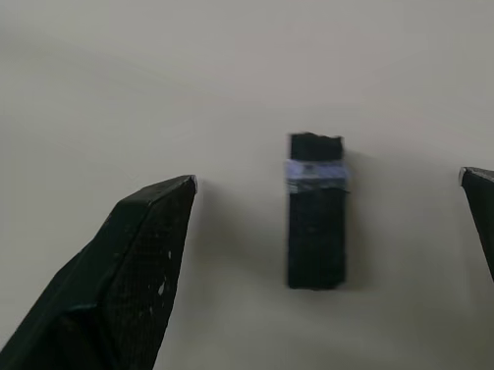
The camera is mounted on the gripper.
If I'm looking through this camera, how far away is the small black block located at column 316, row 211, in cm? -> 9.1cm
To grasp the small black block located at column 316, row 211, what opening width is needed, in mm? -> 14mm
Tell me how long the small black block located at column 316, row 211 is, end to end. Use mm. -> 37mm
